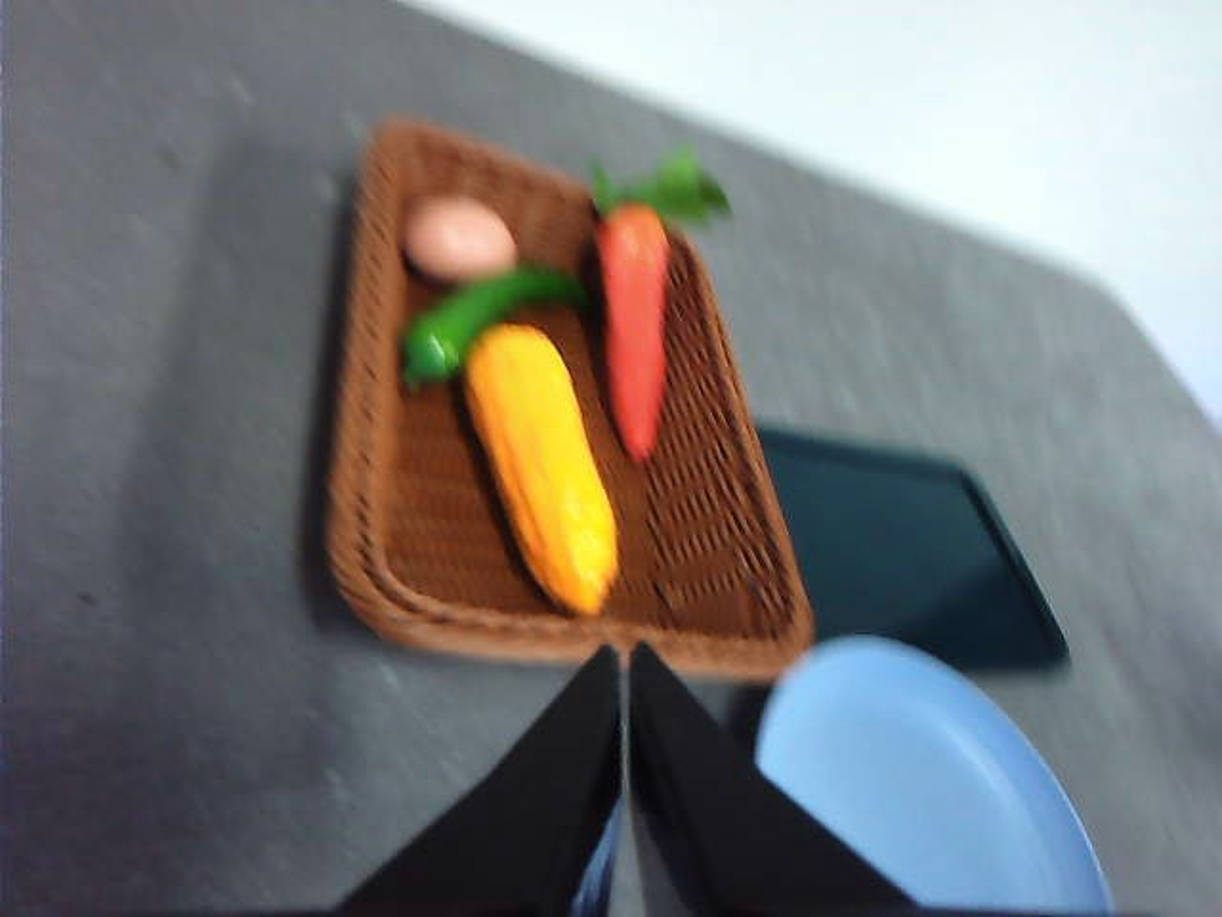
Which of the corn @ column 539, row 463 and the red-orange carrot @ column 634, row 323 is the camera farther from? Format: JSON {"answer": "red-orange carrot"}
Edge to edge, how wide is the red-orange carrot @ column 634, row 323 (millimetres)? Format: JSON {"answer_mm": 33}
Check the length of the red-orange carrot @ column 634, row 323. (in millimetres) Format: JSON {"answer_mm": 138}
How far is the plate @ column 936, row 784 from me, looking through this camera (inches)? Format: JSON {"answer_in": 16.8}
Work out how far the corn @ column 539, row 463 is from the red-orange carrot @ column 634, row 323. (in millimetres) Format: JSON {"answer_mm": 131}
